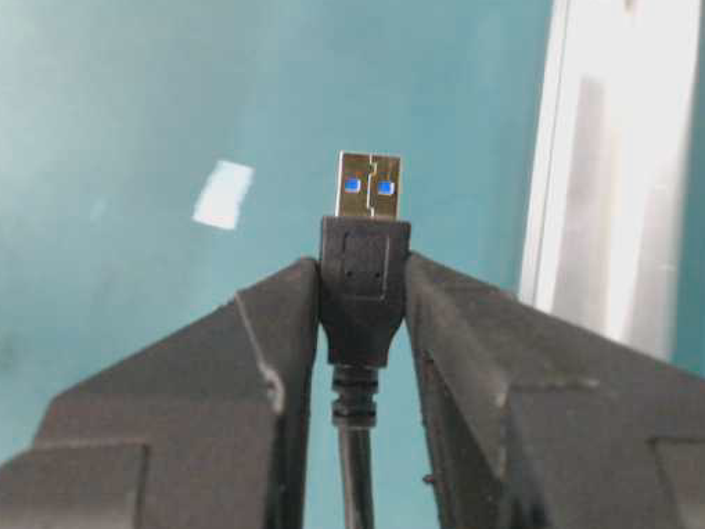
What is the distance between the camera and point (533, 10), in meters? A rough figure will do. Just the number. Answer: 0.24
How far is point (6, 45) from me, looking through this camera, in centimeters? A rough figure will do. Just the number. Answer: 24
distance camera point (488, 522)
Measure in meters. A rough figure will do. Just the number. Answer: 0.11
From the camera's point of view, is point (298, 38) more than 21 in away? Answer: no
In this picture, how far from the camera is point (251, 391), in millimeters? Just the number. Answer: 93
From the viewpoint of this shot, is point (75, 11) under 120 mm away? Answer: no
